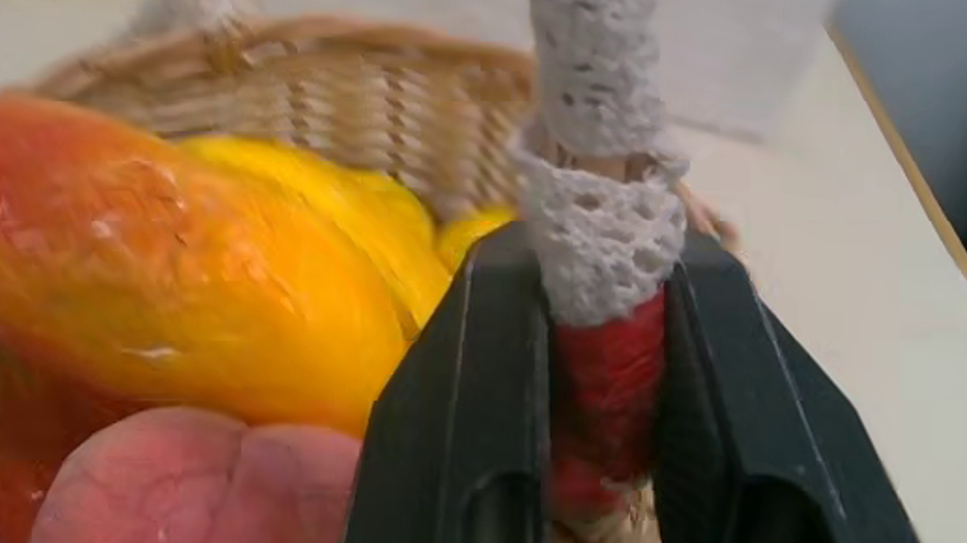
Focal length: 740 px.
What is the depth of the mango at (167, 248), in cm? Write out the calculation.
Real size ≈ 4.7 cm
Edge pixels: (106, 394), (204, 163)
Apparent size = sqrt((204 - 106)^2 + (394 - 163)^2) = 251 px
Distance = focal length * real size / apparent size = 740 * 4.7 / 251 = 13.9 cm
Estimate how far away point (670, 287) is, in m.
0.071
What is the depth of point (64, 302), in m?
0.127
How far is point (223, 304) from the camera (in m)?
0.135
